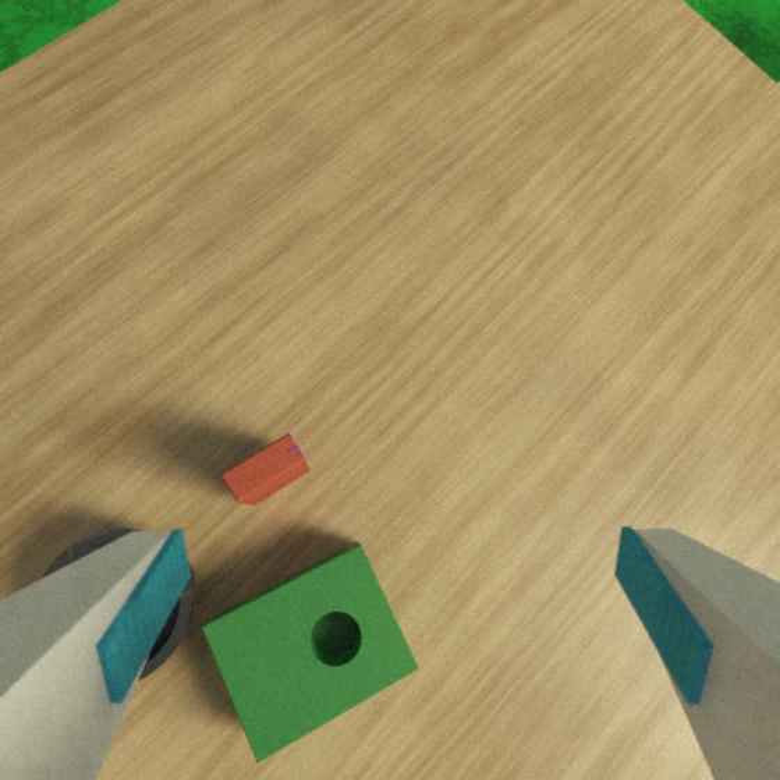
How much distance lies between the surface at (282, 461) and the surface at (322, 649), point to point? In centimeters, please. 8.6
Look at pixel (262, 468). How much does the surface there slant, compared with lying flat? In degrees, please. 0
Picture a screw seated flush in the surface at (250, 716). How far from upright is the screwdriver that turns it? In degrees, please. 0
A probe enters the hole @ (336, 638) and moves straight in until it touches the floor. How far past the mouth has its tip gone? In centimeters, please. 1.7
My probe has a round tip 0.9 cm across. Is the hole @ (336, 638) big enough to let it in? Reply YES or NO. YES.
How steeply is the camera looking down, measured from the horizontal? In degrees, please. 75
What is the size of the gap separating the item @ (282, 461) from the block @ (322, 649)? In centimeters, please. 3.4
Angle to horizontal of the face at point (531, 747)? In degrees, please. 0
